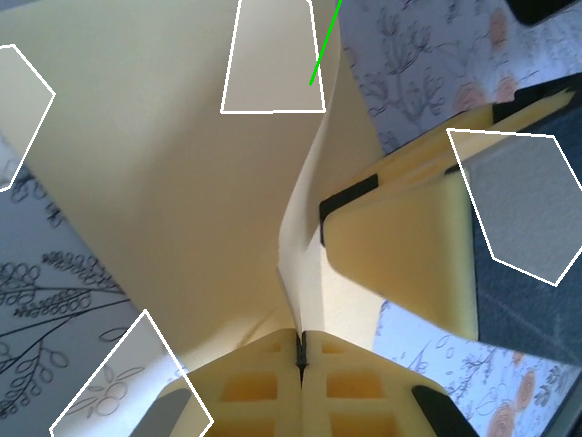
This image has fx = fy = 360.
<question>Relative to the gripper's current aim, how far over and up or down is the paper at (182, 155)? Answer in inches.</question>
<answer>left 1.3 inches and up 1.8 inches</answer>
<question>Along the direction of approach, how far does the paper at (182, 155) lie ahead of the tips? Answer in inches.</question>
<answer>1.0 inches</answer>
